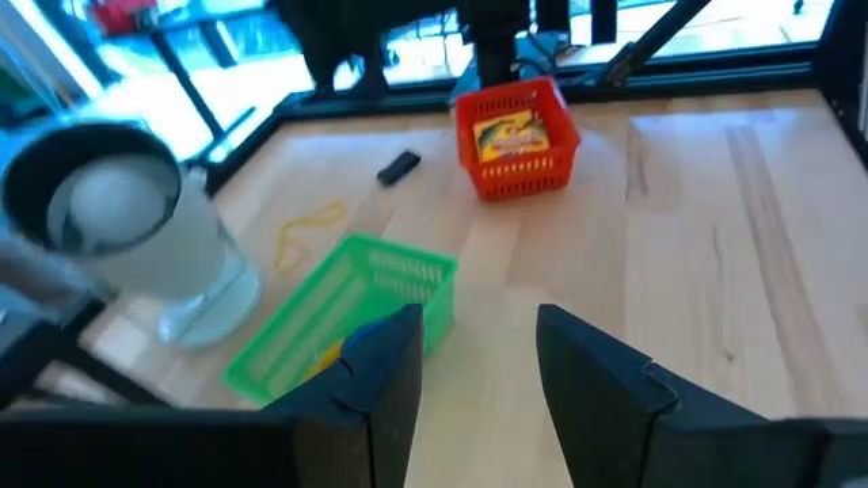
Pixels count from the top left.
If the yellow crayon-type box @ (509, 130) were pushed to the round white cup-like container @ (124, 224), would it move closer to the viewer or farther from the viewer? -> closer
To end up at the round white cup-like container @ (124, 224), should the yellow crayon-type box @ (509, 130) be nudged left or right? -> left
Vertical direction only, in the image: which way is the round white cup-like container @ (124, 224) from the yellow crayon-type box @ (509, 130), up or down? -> down
